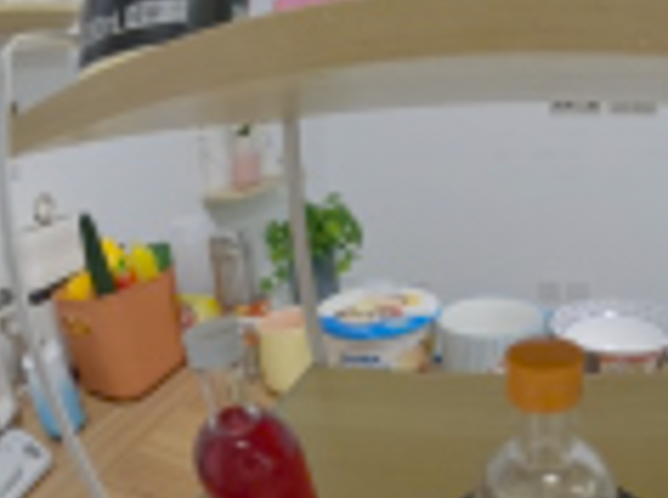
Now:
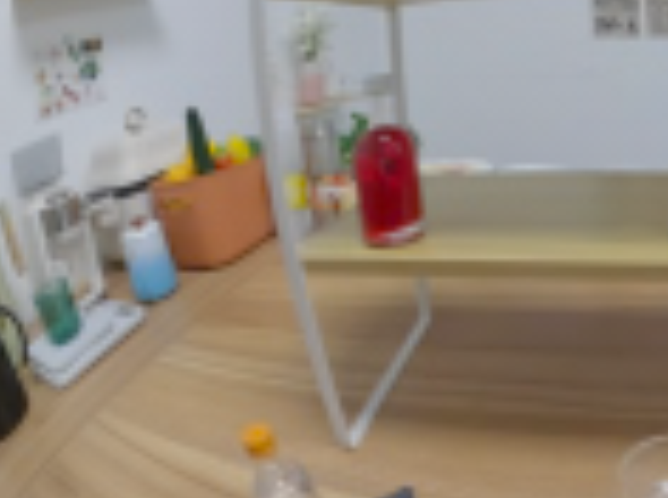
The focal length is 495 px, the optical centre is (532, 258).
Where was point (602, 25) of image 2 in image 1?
[559, 106]
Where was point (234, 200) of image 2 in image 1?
[140, 325]
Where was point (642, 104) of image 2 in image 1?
[602, 187]
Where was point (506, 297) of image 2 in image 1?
hidden
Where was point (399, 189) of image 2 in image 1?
out of view
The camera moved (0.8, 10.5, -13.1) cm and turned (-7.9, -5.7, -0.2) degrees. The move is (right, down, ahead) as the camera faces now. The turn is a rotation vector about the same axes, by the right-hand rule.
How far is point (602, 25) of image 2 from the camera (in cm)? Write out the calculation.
In image 1: (559, 106)
Lens distortion: too large to triangulate
Depth ~ 185.3 cm
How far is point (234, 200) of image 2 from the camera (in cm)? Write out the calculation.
In image 1: (140, 325)
Lens distortion: too large to triangulate
Depth ~ 66.7 cm
